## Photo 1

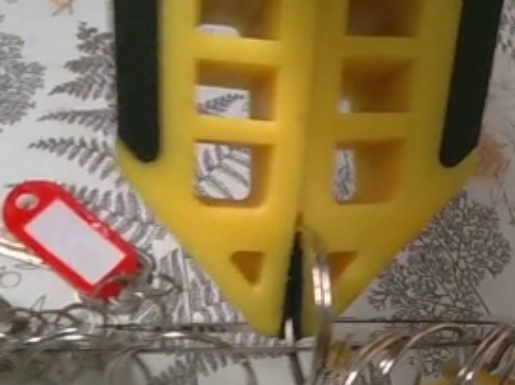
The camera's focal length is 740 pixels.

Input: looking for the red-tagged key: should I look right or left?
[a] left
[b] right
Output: a
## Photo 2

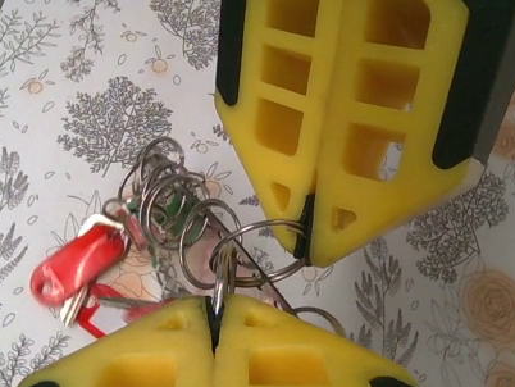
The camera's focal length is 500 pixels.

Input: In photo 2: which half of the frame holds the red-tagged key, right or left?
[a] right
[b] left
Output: b
